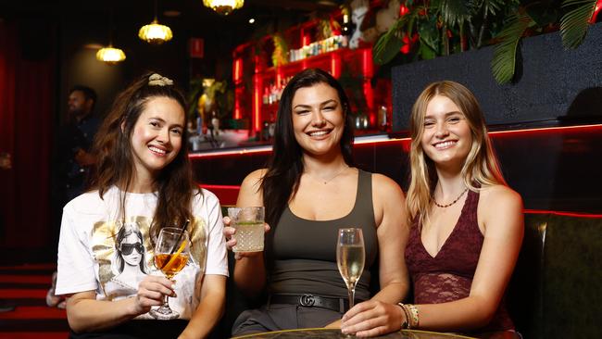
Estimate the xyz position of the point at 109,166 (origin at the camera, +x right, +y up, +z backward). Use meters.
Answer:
(-0.65, 0.01, -2.18)

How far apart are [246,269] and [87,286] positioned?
52 cm

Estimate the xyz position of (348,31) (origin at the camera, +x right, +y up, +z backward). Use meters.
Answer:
(0.53, 1.52, -7.15)

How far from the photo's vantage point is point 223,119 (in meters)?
10.9

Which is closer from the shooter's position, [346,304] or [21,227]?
[346,304]

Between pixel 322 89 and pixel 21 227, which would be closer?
pixel 322 89

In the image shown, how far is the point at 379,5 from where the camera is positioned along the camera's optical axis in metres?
7.05

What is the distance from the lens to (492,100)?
11.4ft

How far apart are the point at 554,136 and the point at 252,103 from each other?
7278 millimetres

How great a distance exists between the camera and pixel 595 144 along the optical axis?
3.28 m

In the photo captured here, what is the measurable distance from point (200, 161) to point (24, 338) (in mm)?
3123

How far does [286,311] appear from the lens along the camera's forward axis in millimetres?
2154

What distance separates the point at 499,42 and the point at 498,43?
0.23 m

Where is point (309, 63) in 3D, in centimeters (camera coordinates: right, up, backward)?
(12, 141, -857)

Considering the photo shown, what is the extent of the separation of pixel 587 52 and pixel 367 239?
1.55 metres

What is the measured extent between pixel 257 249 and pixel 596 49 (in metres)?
1.98

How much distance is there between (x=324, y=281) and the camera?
7.12 feet

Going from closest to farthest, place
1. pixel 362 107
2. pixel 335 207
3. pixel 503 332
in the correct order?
pixel 503 332 < pixel 335 207 < pixel 362 107

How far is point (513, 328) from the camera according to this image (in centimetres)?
200

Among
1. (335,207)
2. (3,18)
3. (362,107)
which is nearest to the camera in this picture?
(335,207)

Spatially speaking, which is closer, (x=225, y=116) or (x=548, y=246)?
(x=548, y=246)

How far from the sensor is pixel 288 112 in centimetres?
242

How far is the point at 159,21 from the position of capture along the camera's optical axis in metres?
9.75
